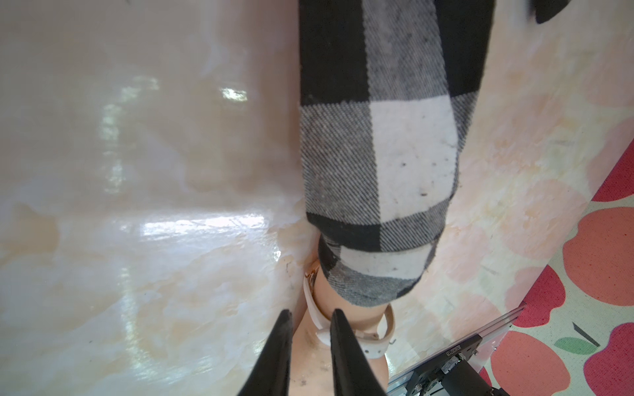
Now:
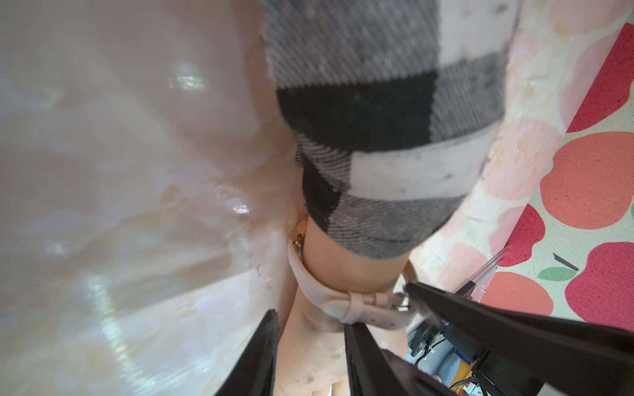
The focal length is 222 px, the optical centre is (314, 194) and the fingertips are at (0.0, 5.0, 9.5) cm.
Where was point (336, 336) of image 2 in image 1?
[327, 352]
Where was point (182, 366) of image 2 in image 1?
[220, 350]
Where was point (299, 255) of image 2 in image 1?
[311, 285]
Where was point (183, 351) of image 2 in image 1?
[223, 339]
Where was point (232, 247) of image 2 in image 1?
[267, 273]
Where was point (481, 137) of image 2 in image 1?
[414, 252]
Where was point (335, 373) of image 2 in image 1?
[324, 386]
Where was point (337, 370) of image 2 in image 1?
[326, 383]
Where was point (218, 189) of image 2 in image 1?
[266, 236]
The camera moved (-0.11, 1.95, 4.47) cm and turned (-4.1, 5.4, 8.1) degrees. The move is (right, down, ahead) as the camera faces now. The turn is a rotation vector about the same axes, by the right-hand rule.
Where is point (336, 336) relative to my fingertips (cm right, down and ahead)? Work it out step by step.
Same point in image 1: (327, 352)
Lens distortion: small, but non-square pixels can throw off triangulation
Depth ≈ 10.1 cm
Right of the camera ≈ 1.0 cm
Down from the camera ≈ 6.0 cm
From the fingertips = (right, down, depth) - fingertips = (1.0, 6.0, 10.1) - (0.0, 5.0, 9.5) = (1.0, 1.0, 0.6) cm
Between the fingers? maybe
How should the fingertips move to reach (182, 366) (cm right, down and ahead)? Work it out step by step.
Same point in image 1: (220, 350)
Lens distortion: small
Without the rotation = (220, 350) rotated by (4.1, -5.4, -8.1) degrees = (222, 346)
Parallax in x = 222 - 182 = 40 px
Pixels from centre = 222 - 314 = -92 px
Depth = (focal length · move right - pixels from centre · move ahead) / parallax = (222 · (-0.11) - (-92) · 4.47) / 40 = (-24.42 - (-411.24)) / 40 = 386.82 / 40 = 9.7 cm
Right of the camera ≈ -5.8 cm
Down from the camera ≈ 7.0 cm
From the fingertips = (right, down, depth) - fingertips = (-5.8, 7.0, 9.7) - (0.0, 5.0, 9.5) = (-5.8, 2.0, 0.2) cm
Between the fingers? no
